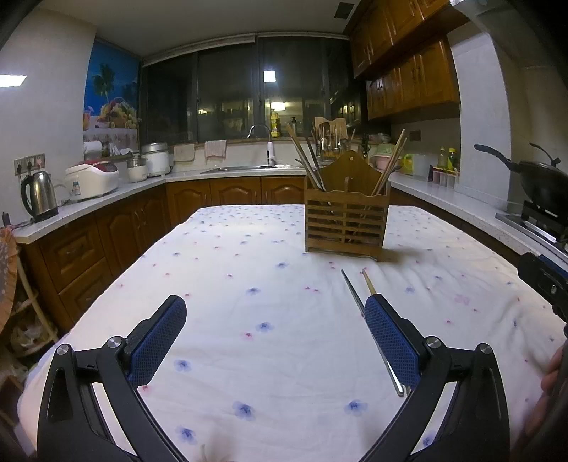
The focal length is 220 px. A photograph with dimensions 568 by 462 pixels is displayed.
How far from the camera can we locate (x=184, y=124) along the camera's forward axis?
75.56 inches

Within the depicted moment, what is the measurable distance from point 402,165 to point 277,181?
3.093 ft

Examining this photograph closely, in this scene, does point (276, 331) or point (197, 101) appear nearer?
point (276, 331)

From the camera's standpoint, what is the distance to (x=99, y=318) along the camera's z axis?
20.4 centimetres

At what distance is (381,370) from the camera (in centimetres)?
15.4

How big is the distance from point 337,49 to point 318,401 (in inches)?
99.94

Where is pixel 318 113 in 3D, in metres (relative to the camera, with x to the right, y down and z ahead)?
(0.430, -1.130, 1.826)

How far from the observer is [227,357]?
18.3cm

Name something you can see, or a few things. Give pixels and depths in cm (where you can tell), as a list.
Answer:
- kettle (38, 195)
- metal chopstick (354, 292): 27.3 cm
- wok (541, 181)
- slatted wooden utensil holder (346, 220): 34.9 cm
- wooden chopstick (369, 283): 28.9 cm
- tablecloth (249, 277): 32.0 cm

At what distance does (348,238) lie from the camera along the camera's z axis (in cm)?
36.7

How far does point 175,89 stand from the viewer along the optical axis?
1.78 m

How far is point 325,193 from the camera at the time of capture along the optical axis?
0.35 m

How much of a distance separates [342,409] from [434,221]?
0.61 m

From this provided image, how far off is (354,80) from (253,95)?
103.1 cm

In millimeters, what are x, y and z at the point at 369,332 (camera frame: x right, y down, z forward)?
(104, 106, 203)

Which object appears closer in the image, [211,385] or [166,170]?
[211,385]

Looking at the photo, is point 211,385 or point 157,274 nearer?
point 211,385

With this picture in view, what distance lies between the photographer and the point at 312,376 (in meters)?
0.16
